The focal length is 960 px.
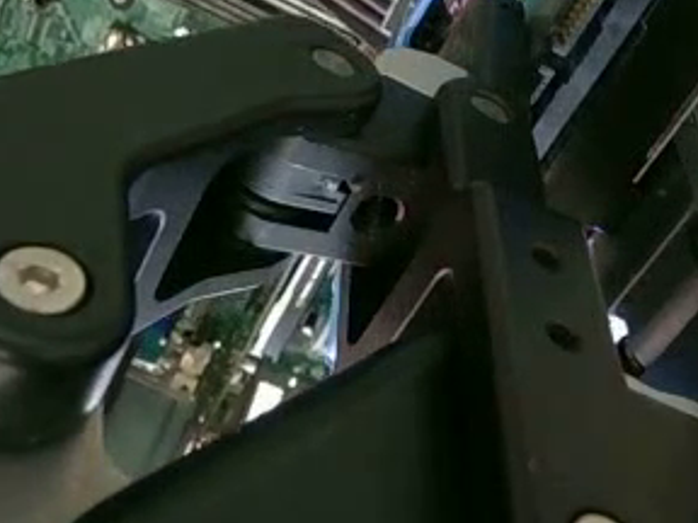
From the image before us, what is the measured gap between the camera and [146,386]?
1.626ft

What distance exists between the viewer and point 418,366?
8.3 cm

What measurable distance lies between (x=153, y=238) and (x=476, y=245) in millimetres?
31

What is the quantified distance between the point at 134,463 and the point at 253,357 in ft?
0.23

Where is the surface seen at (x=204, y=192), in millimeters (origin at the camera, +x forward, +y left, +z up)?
(100, 14, 7)

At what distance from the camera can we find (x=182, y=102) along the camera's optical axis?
0.10 m

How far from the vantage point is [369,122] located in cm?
11.2

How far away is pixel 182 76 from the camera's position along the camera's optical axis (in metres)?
0.10

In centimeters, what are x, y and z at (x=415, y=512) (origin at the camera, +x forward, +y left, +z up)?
(7.1, -0.5, -1.8)

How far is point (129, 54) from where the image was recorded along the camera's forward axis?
97 mm

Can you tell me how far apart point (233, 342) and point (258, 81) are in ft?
1.41

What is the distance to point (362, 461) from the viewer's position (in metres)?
0.07

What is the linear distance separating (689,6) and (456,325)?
0.06m

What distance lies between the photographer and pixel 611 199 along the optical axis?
13.5cm

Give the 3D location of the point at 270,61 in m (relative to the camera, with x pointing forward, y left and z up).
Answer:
(0.105, 0.008, 0.022)

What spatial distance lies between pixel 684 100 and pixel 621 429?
0.226 feet

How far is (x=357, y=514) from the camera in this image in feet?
0.23

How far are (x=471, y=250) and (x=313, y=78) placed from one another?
0.03 meters
